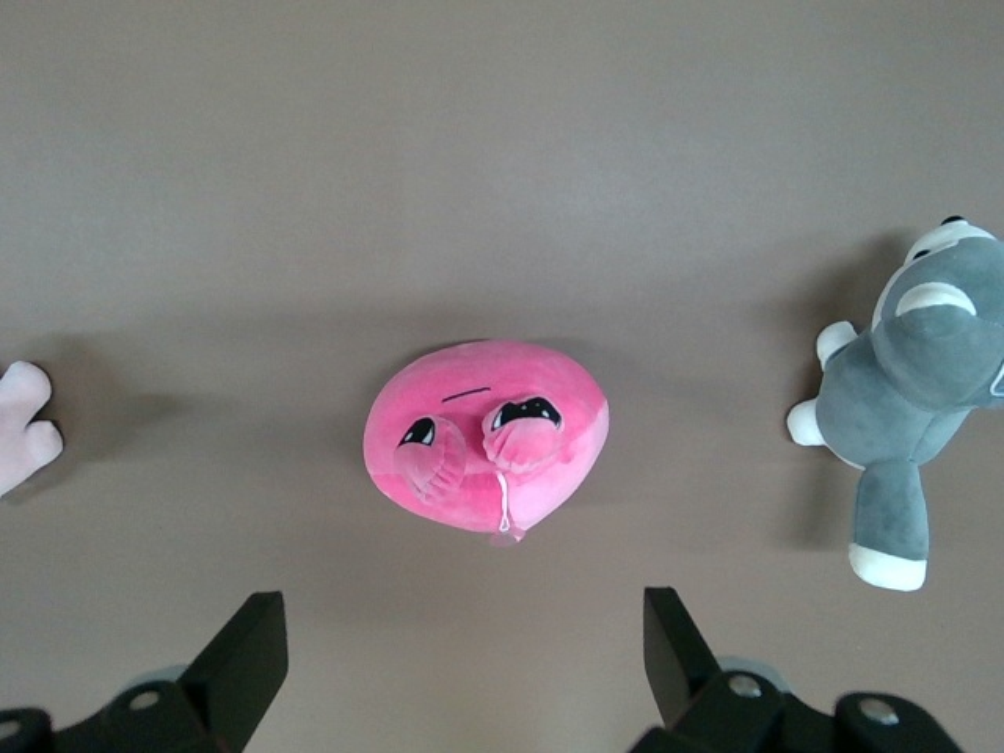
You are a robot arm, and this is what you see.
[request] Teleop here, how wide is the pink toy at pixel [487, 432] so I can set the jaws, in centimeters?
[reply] 16.6 cm, roughly.
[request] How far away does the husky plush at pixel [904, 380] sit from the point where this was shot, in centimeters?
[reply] I'd estimate 42.2 cm.
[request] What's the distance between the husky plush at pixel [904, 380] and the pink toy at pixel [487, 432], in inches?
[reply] Around 11.7 in.
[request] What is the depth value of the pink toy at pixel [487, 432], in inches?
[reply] 14.6 in from the camera.
